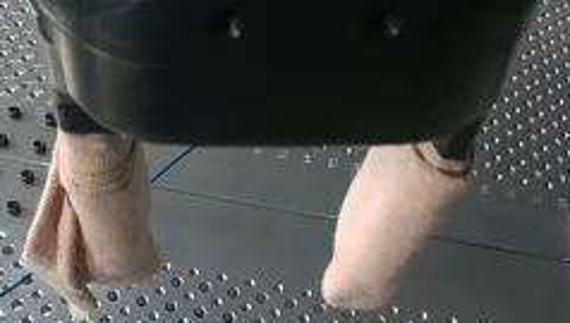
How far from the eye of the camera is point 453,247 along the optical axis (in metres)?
0.55

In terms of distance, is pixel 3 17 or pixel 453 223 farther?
pixel 3 17

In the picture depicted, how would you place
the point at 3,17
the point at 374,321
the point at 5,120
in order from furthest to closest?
the point at 3,17 > the point at 5,120 > the point at 374,321

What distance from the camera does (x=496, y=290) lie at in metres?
0.53

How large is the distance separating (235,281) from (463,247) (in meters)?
0.17

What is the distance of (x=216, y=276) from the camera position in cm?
50.1

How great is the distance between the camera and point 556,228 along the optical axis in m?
0.58

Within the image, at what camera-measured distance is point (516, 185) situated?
59.9 cm

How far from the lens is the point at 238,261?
1.677 ft

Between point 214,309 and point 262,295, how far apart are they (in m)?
0.04

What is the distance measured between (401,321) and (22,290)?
0.845ft

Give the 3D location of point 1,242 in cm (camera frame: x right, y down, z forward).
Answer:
(-19.8, 5.6, 49.1)

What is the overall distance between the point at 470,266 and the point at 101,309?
10.46 inches

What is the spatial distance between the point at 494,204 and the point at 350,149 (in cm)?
11.7

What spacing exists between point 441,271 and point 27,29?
0.41 meters

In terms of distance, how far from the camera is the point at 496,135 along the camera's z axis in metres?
0.63

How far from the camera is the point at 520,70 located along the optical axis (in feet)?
2.27

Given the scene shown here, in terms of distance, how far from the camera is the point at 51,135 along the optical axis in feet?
1.84

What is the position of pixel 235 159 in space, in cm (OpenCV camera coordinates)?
(-3.9, -0.2, 57.4)

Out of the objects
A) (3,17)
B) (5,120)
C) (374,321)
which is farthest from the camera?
(3,17)

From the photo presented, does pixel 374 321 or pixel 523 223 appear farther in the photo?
pixel 523 223

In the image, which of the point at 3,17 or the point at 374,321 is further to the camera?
the point at 3,17

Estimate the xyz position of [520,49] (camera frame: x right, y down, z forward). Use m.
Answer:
(0.216, -0.103, 0.711)
